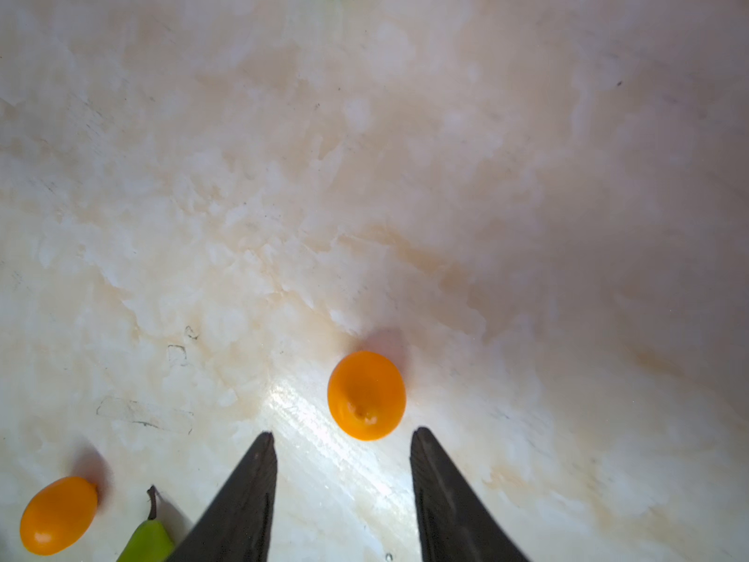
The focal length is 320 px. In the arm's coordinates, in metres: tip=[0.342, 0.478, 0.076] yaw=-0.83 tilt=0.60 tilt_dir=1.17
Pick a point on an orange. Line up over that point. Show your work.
Orange: at (366, 389)
Where the gripper would land: (360, 413)
Error right in the picture: about 0.003 m
Error up in the picture: about 0.007 m
Picture right, in the arm's axes = (cos(yaw), sin(yaw)) = (cos(-0.83), sin(-0.83)) = (0.675, -0.738)
Picture up, in the arm's axes = (-sin(yaw), cos(yaw)) = (0.738, 0.675)
Move = error right * picture right + error up * picture up = 0.003 * (0.675, -0.738) + 0.007 * (0.738, 0.675) = (0.007, 0.003) m
Target = tip + move = (0.342, 0.478) + (0.007, 0.003) = (0.349, 0.481) m
Distance to move = sqrt(0.007^2 + 0.003^2) = 0.008 m
Lined up before moving (within 0.02 m)? 0.008 < 0.02, so yes
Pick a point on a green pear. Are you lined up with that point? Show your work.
Green pear: at (150, 545)
Where the gripper would land: (360, 413)
Error right in the picture: about -0.116 m
Error up in the picture: about -0.081 m
Picture right, in the arm's axes = (cos(yaw), sin(yaw)) = (cos(-0.83), sin(-0.83)) = (0.675, -0.738)
Picture up, in the arm's axes = (-sin(yaw), cos(yaw)) = (0.738, 0.675)
Move = error right * picture right + error up * picture up = -0.116 * (0.675, -0.738) + (-0.081) * (0.738, 0.675) = (-0.138, 0.031) m
Target = tip + move = (0.342, 0.478) + (-0.138, 0.031) = (0.204, 0.509) m
Distance to move = sqrt((-0.138)^2 + 0.031^2) = 0.141 m
Lined up (within 0.02 m)? 0.141 >= 0.02, so no
